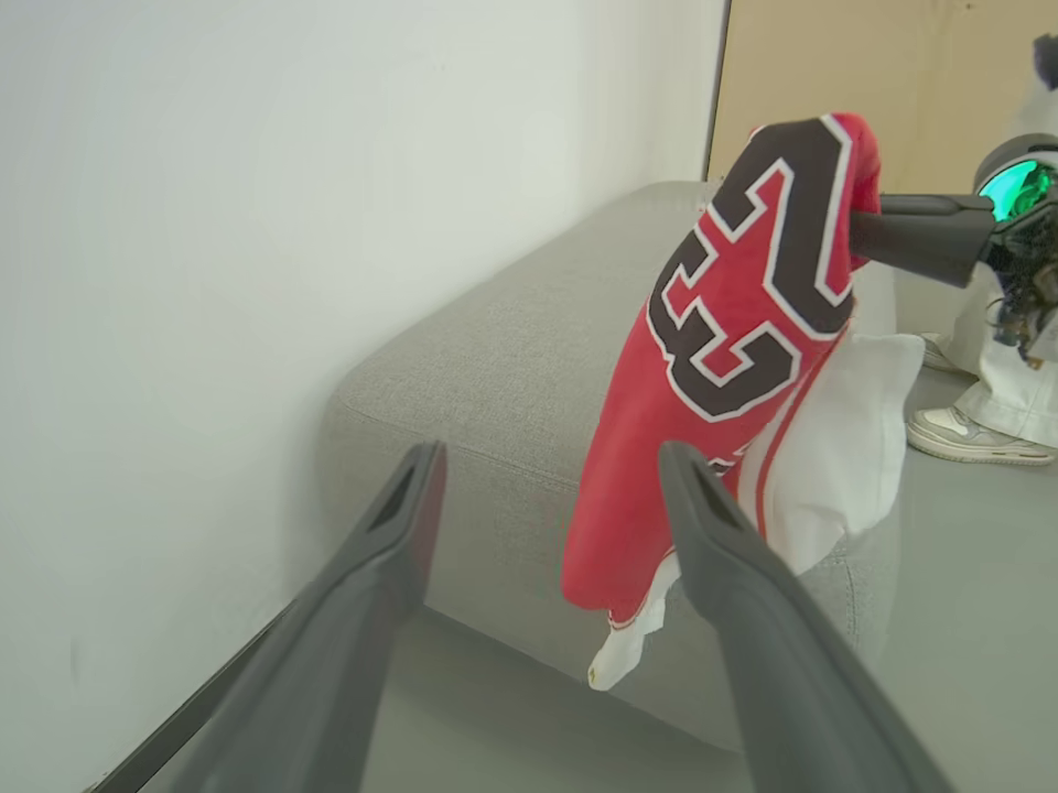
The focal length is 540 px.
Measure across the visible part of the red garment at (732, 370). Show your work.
Physical size ≈ 6.1 cm
Edges: (643, 310), (781, 403)
Size in the image = √((781 - 643)² + (403 - 310)²) = 166 px
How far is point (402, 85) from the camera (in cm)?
58.6
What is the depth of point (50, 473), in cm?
39.6
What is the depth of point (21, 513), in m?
0.39
